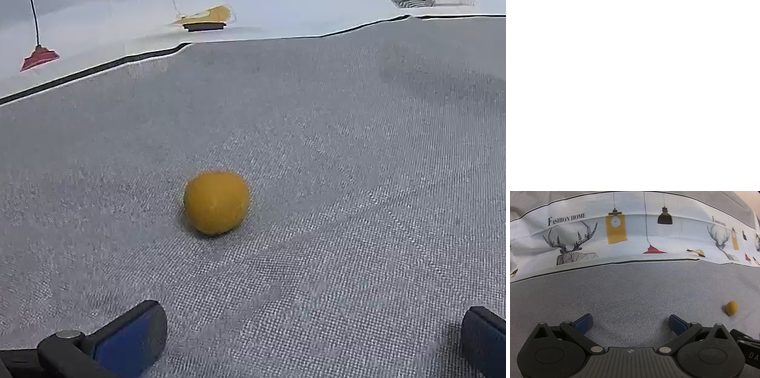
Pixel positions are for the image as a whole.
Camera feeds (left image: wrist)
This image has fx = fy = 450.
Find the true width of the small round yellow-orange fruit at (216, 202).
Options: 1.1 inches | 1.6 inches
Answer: 1.1 inches
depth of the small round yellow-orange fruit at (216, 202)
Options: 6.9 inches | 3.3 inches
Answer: 6.9 inches
